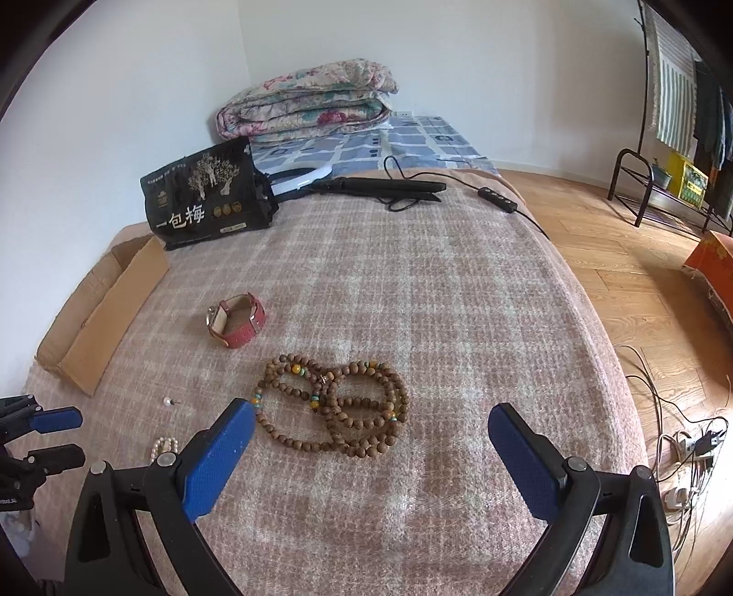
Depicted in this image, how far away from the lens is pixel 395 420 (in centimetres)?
17.5

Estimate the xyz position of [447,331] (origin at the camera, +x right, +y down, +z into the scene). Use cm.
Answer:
(6.6, 1.1, 23.1)

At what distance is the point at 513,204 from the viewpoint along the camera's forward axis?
1.195 feet

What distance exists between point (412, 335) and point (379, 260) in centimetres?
11.1

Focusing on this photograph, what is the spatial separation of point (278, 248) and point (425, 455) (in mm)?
302

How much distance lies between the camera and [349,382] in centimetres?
20.9

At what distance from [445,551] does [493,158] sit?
1798 millimetres

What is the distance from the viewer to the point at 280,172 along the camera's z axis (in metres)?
0.604

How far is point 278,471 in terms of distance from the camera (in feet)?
0.546

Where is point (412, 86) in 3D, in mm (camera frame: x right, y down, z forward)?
(235, -1235, 1107)

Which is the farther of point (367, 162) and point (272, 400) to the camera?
point (367, 162)

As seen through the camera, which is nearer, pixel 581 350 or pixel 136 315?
pixel 581 350

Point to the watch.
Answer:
[236, 321]

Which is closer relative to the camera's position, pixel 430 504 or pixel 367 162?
pixel 430 504

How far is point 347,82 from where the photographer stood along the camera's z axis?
2.495ft

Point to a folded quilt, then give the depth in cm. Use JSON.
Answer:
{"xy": [306, 99], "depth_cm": 83.8}

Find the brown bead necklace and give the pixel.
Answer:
(336, 408)

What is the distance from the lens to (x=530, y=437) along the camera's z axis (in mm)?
78

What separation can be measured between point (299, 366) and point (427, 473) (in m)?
0.125

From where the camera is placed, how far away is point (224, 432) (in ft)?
0.272
